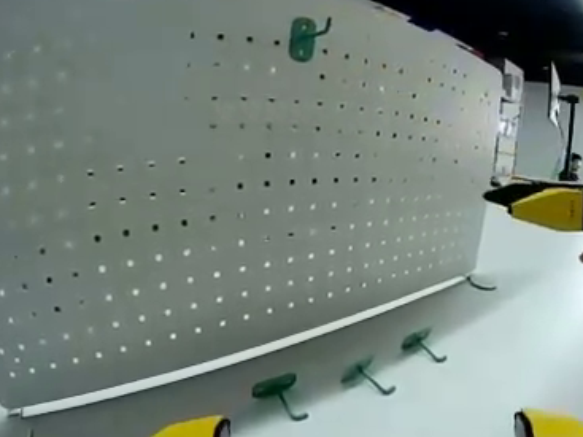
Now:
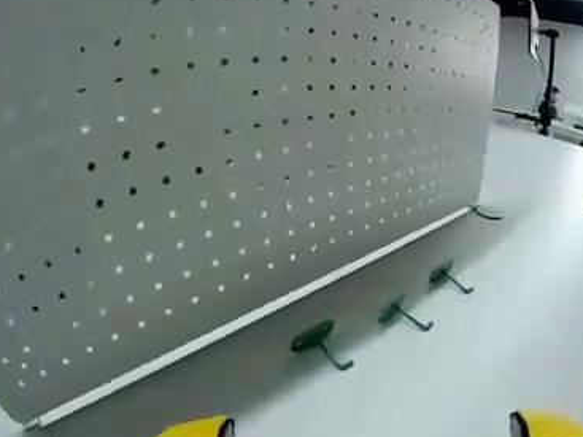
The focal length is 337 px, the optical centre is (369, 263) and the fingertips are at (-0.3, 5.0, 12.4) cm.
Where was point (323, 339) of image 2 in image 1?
[284, 391]
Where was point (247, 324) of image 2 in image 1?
[227, 365]
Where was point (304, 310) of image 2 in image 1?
[277, 360]
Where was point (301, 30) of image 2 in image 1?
[291, 99]
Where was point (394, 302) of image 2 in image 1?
[360, 365]
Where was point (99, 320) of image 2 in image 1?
[87, 337]
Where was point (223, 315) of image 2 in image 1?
[199, 353]
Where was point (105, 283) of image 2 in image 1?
[98, 306]
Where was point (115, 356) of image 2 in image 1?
[97, 371]
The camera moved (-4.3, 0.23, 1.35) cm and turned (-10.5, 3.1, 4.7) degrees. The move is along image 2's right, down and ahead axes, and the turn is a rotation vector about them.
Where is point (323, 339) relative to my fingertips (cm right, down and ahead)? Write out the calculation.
In image 1: (284, 391)
Lens distortion: too large to triangulate
Depth by eye: about 29.3 cm
Right of the camera: about -4.1 cm
Down from the camera: about 6.8 cm
Offset = (right, down, depth) - fingertips = (-4.1, 6.8, 29.3) - (-0.3, 5.0, 12.4) = (-3.8, 1.8, 16.9) cm
Between the fingers? no
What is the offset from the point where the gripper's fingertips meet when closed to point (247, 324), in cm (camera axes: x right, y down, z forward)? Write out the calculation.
In image 1: (227, 365)
Lens distortion: too large to triangulate
Depth by eye: about 30.4 cm
Right of the camera: about -11.7 cm
Down from the camera: about 5.9 cm
Offset = (right, down, depth) - fingertips = (-11.7, 5.9, 30.4) - (-0.3, 5.0, 12.4) = (-11.4, 0.9, 18.0) cm
Between the fingers? no
